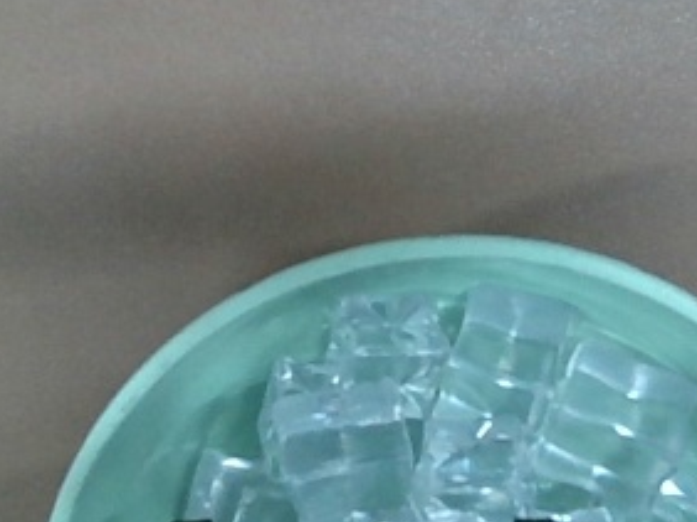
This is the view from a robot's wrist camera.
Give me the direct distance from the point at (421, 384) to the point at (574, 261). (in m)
Looks like 0.045 metres.

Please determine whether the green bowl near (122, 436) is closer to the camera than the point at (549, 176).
yes

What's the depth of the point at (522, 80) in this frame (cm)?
It's about 18.5 centimetres away.

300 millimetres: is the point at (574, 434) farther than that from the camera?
no

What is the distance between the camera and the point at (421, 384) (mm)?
Depth: 174 millimetres.

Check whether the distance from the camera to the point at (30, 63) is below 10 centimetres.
no

